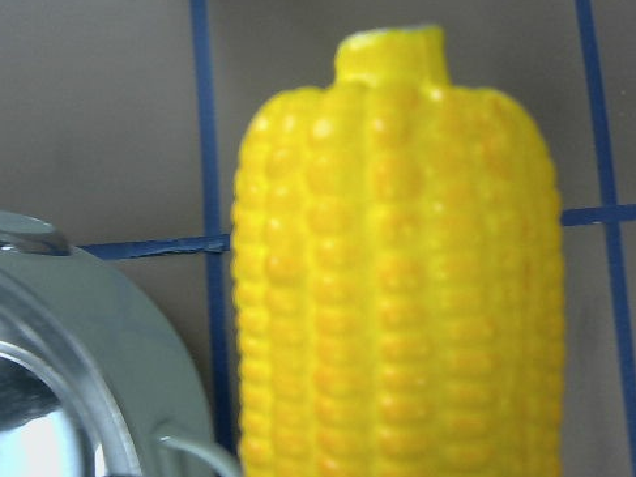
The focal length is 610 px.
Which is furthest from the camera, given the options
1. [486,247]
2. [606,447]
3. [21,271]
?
[606,447]

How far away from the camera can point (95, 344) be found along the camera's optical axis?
0.237 m

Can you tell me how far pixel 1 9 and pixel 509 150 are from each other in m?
0.376

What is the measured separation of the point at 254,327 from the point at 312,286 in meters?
0.015

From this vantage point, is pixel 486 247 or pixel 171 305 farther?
pixel 171 305

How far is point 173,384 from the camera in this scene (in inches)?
10.29

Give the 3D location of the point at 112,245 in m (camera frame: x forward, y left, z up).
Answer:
(0.364, 0.122, -0.004)

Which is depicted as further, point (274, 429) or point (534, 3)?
point (534, 3)

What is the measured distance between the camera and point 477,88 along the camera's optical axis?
1.198 feet

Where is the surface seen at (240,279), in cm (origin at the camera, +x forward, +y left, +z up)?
(11.1, 1.4, -0.7)

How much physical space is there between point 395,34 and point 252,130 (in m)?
0.030

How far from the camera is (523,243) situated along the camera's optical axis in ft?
0.320

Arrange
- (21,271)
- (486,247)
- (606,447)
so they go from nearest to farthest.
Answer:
(486,247) → (21,271) → (606,447)

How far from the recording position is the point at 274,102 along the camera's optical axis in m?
0.108

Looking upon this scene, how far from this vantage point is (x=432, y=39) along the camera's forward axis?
0.104 metres

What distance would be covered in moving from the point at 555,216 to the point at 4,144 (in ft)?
1.164

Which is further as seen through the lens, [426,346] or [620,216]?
[620,216]

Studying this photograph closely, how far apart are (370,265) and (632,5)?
1.184 ft

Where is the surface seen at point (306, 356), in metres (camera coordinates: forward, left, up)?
(0.102, 0.002, -0.020)

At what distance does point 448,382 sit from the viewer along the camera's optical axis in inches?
3.78

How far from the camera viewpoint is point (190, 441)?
23.8cm

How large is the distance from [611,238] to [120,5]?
1.082ft

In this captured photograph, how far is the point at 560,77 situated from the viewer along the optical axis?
36.6 centimetres
